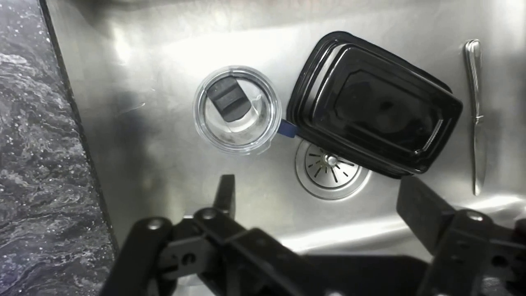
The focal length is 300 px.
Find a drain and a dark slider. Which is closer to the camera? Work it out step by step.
Drain: at (335, 172), depth ≈ 44.6 cm
Dark slider: at (229, 98), depth ≈ 29.8 cm
Comparison: 29.8 < 44.6
Closer to the camera: dark slider
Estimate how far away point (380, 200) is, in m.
0.458
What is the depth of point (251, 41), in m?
0.386
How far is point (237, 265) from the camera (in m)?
0.093
